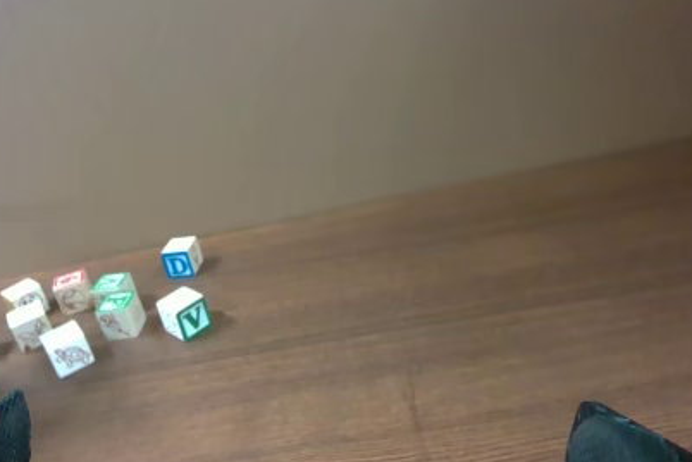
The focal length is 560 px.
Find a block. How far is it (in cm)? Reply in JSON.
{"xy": [185, 309], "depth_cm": 44.6}
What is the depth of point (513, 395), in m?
0.329
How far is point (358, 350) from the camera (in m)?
0.394
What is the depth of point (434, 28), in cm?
55.2
